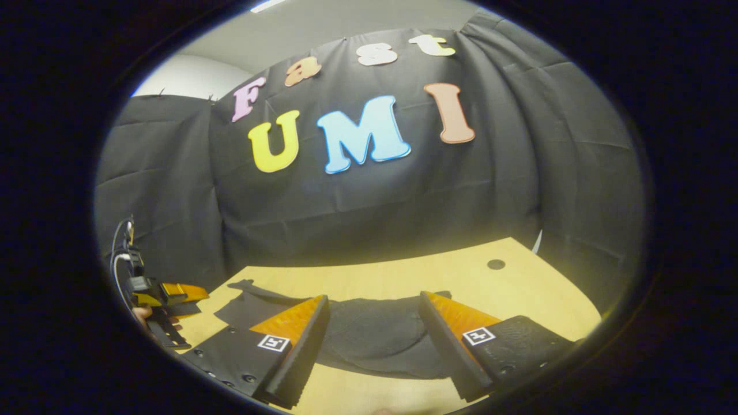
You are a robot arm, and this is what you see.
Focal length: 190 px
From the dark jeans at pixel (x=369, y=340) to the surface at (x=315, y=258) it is 61.6 cm.
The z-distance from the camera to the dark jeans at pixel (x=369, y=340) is 26.3 cm.
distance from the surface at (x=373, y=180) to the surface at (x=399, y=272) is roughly 39.2 cm
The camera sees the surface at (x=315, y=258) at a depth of 82.2 cm.
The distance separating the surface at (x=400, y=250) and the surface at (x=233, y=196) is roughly 102.8 cm.
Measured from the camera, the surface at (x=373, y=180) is 69.1 cm away.
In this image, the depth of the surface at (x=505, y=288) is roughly 30.2 cm.
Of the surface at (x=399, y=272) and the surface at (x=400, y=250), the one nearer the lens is the surface at (x=399, y=272).
